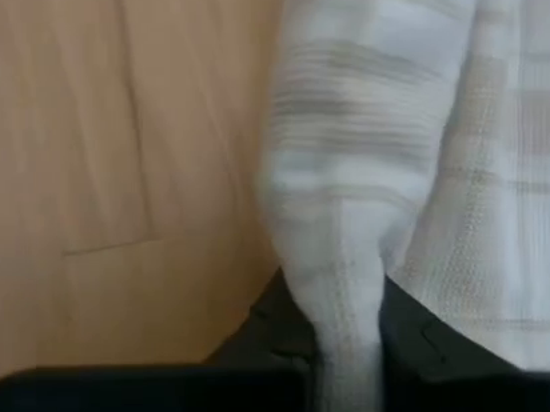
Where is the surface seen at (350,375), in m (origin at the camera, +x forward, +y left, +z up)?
(0.076, -0.013, -0.030)

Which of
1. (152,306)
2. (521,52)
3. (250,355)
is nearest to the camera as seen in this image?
(250,355)

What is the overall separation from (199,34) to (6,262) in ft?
0.226

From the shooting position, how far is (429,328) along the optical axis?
0.226 ft

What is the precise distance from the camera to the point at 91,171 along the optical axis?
100 mm

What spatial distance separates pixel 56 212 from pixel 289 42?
6.8cm

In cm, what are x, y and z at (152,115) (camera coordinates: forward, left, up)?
(10.5, 2.9, 2.2)

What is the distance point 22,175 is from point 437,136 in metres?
0.100

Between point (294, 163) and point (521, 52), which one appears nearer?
point (294, 163)

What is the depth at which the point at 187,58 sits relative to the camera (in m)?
0.107

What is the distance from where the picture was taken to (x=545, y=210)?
0.387 feet

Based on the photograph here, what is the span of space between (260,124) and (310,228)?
0.108ft

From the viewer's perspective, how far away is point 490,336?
111 millimetres

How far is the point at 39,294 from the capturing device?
0.315 ft

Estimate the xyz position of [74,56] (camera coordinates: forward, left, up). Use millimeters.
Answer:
(102, 47, 35)

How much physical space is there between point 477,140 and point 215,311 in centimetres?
8.2

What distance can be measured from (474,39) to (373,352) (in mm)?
95

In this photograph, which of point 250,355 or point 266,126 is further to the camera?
point 266,126

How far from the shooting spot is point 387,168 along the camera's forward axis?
10.3cm

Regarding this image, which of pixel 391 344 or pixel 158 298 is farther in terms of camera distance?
pixel 158 298

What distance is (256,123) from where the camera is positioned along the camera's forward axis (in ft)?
0.360

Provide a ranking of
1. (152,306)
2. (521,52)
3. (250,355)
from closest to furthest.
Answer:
(250,355)
(152,306)
(521,52)

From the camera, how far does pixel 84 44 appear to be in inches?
4.05
